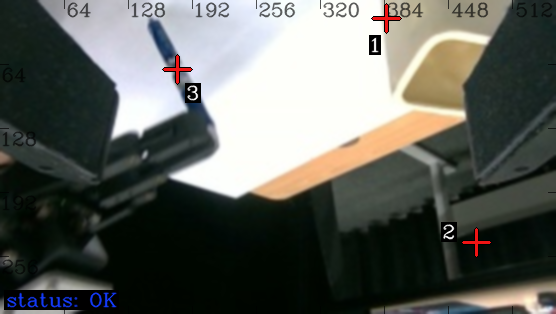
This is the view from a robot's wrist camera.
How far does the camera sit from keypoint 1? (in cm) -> 31.2 centimetres
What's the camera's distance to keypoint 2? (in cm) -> 207.4 centimetres
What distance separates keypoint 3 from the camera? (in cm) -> 31.9 centimetres
